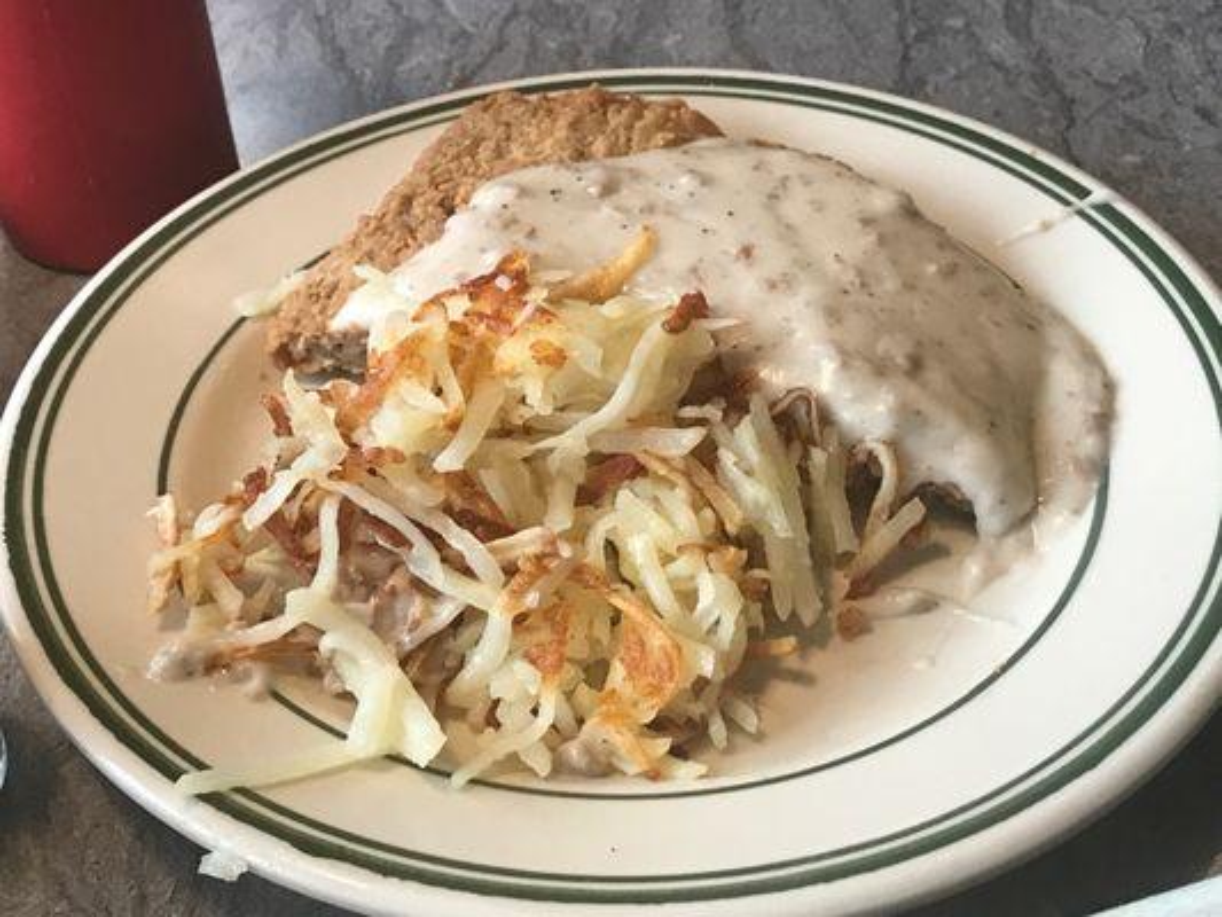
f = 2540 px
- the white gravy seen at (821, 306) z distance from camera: 0.61 m
